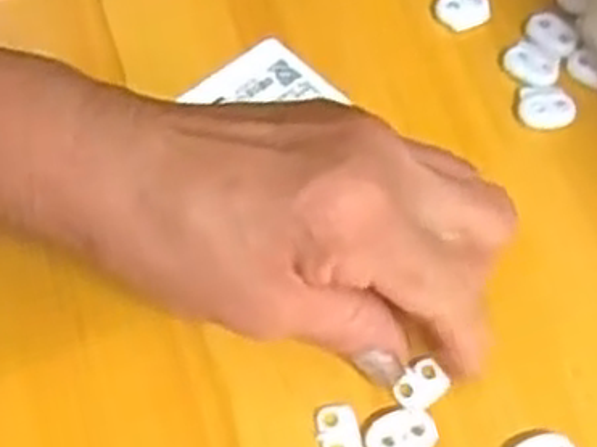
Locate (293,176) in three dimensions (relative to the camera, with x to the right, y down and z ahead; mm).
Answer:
(-1, -13, 295)

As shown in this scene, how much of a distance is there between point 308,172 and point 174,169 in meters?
0.037

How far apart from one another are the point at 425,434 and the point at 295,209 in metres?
0.097

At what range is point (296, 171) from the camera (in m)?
0.296

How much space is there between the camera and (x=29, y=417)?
0.345m

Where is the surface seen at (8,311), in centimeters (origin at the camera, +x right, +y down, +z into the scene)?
(-9.2, 2.8, 35.6)

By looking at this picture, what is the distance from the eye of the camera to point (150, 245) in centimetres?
30.7

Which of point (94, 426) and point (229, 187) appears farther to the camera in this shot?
point (94, 426)

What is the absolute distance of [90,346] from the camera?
0.354 metres

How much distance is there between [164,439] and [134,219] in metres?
0.078

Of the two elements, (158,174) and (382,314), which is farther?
(382,314)

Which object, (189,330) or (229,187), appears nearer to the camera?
(229,187)

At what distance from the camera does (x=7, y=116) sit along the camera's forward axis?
0.963 feet

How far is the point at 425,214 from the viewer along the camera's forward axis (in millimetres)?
317

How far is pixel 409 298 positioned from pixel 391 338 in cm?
3.2

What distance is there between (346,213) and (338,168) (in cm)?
1.2

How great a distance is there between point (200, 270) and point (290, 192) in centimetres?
3.8

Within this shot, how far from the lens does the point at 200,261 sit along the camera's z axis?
1.012 feet

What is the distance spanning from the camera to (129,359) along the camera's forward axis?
35.4 cm

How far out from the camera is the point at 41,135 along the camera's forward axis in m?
0.296

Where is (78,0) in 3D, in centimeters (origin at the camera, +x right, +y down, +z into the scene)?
(-8.7, -8.8, 44.1)
